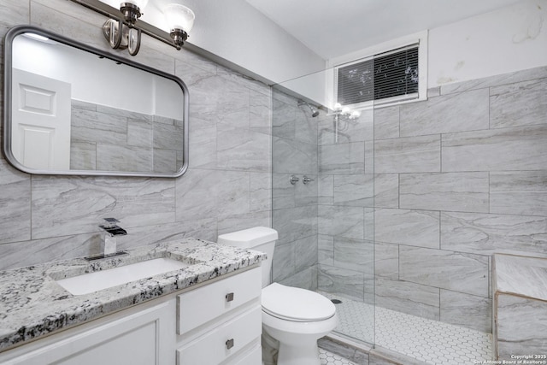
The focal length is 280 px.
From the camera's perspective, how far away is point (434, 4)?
83.9 inches

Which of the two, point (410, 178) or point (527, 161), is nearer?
point (527, 161)

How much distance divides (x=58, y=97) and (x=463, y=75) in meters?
2.82

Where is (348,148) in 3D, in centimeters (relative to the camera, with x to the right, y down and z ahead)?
(58, -26, 215)

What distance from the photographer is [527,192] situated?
207cm

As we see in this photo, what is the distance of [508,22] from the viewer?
215cm

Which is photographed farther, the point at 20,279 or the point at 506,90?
the point at 506,90

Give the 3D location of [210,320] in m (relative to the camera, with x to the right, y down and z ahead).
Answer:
(-0.27, 0.58, 1.17)

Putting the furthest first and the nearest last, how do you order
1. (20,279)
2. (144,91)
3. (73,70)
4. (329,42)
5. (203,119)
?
(329,42) → (203,119) → (144,91) → (73,70) → (20,279)

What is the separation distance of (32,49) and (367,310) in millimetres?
2476

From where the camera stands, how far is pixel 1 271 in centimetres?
108

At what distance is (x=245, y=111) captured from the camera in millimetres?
2191

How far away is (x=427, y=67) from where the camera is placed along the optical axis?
97.7 inches

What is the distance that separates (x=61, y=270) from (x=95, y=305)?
1.46ft

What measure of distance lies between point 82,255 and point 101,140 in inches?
21.8

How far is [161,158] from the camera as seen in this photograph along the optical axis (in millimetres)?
1605

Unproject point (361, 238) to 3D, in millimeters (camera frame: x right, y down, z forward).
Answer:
(680, 438, 2150)

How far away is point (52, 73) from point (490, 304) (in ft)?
10.5

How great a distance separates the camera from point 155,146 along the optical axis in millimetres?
1585

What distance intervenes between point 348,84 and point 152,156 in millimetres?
1549

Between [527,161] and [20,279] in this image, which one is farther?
[527,161]

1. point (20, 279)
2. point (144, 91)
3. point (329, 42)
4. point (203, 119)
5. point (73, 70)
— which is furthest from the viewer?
point (329, 42)

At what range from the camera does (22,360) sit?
2.27 feet
